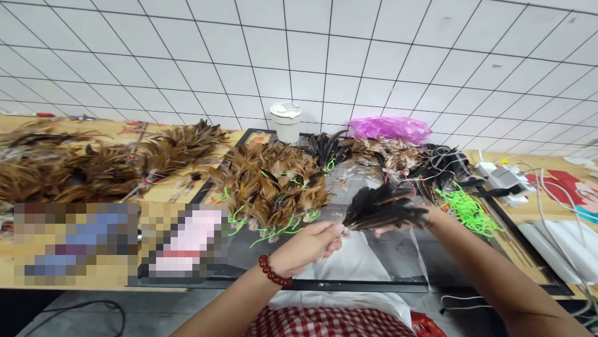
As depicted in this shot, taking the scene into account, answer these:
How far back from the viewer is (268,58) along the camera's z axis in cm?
48.6

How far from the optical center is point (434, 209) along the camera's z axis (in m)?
0.270

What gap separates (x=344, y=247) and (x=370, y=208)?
0.909 ft

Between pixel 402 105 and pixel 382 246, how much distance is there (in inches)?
41.71

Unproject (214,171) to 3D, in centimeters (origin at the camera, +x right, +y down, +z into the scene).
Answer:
(-20.5, 1.0, 49.1)

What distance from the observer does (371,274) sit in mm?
412

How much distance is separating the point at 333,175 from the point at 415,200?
9.87 inches

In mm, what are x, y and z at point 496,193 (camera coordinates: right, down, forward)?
(570, 95, 408)

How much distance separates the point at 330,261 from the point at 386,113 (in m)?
0.620

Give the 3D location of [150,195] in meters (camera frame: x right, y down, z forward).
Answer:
(-0.356, 0.091, 0.511)

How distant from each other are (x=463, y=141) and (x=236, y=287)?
89.8 cm

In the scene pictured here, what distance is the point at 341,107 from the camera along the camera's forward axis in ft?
1.890

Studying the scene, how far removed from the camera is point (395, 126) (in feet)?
1.819

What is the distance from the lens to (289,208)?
39.9 cm

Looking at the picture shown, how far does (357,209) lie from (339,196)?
17.3 centimetres

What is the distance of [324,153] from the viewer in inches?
20.96

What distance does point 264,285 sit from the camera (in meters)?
0.222

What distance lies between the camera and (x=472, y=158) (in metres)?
0.598
